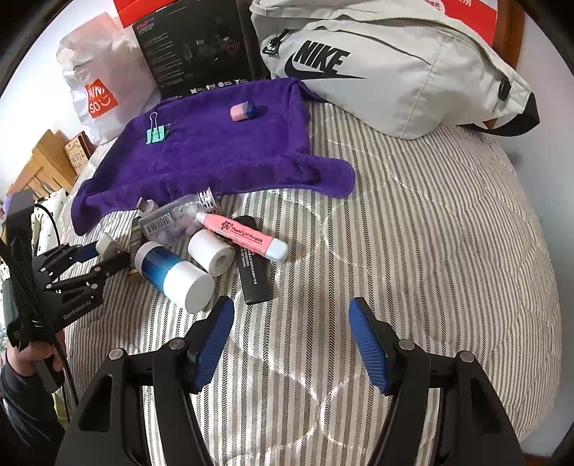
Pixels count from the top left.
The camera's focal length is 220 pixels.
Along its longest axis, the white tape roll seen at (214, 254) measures 1.6 in.
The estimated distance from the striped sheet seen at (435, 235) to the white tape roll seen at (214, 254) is 7.9 in.
